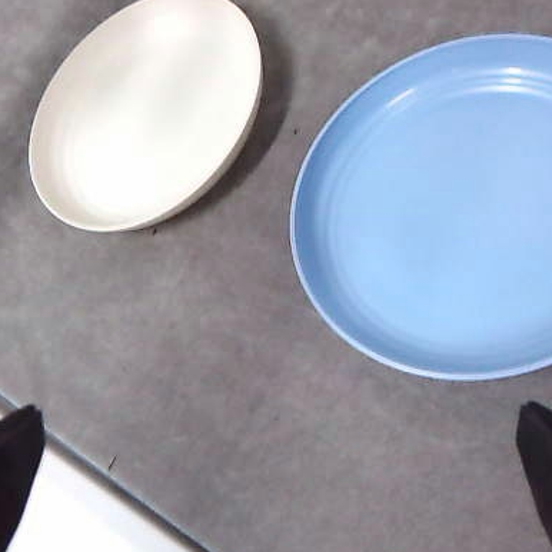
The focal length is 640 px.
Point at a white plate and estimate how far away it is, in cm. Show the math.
Pixel: (149, 107)
Edge pixels: (50, 211), (247, 14)
Span in the image = sqrt((247 - 50)^2 + (211 - 14)^2) = 279 px
True span: about 20.0 cm
Depth = focal length * true span / span in the image = 640 * 20.0 / 279 = 45.9 cm
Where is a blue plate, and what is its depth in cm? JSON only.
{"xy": [482, 209], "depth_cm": 35.6}
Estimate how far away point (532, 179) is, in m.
0.350
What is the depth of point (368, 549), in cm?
32.5
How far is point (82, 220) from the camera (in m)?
0.460
